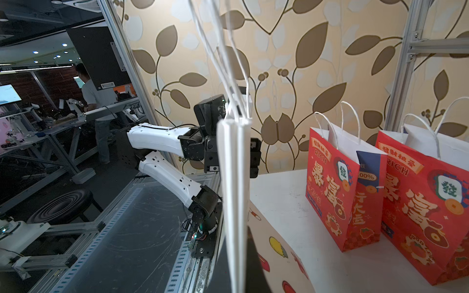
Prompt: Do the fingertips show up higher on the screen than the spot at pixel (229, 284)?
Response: yes

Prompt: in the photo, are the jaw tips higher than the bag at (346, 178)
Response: no

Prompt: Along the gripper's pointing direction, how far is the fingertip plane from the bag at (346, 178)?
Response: approx. 247 millimetres

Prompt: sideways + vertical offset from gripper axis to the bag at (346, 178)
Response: 246 millimetres to the right and 150 millimetres down

